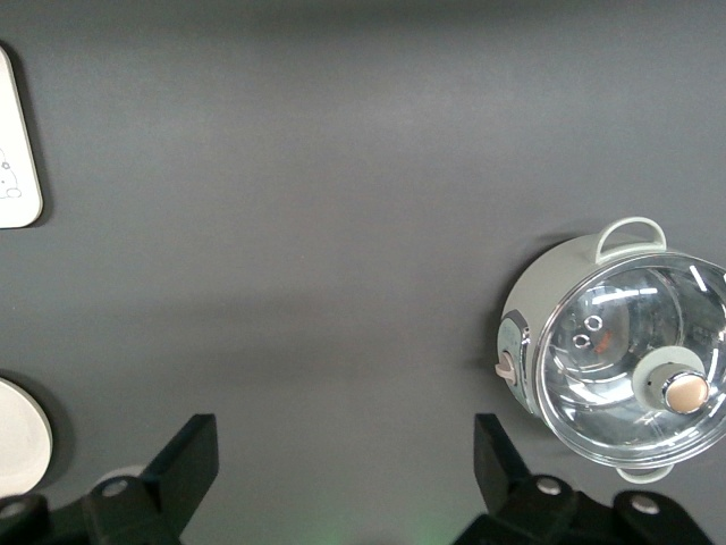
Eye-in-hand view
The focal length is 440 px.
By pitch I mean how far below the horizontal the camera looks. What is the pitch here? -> 77°
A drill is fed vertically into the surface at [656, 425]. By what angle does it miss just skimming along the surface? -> 82°
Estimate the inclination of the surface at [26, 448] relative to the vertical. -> 82°
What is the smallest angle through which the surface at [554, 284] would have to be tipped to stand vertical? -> 0°
